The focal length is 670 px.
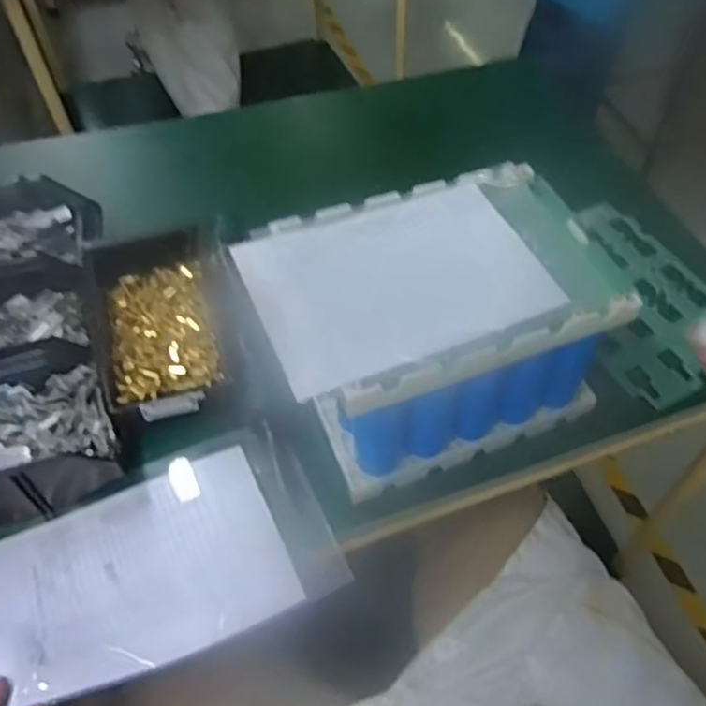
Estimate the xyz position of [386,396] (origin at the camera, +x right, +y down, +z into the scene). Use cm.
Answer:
(2.3, 2.9, 44.7)

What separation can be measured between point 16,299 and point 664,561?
46.37 inches

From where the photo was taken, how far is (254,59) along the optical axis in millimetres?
1958

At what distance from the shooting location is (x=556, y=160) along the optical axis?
103.7 cm

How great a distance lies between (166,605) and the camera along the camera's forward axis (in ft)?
1.681

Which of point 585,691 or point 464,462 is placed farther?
point 464,462

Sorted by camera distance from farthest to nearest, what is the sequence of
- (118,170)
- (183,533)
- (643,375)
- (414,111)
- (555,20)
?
(555,20) → (414,111) → (118,170) → (643,375) → (183,533)

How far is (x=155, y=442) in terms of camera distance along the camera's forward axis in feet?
1.948

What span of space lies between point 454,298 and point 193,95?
1.296 meters

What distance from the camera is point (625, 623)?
545mm

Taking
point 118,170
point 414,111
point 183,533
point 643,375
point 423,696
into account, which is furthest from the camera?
point 414,111

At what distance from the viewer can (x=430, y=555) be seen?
0.662 m

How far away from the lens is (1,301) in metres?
0.650

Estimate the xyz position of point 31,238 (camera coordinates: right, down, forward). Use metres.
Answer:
(-0.321, -0.116, 0.710)

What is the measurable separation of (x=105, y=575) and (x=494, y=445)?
0.326 m

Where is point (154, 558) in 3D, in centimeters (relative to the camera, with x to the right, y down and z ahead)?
(-15.1, 15.8, 53.6)

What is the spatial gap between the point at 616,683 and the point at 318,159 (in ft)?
2.685

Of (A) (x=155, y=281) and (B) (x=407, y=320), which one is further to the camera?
(A) (x=155, y=281)

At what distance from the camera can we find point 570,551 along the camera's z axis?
606 mm

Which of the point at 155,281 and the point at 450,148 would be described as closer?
the point at 155,281

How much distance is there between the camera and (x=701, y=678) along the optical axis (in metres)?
1.089

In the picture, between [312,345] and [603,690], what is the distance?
1.041 ft

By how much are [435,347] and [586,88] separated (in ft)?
4.946
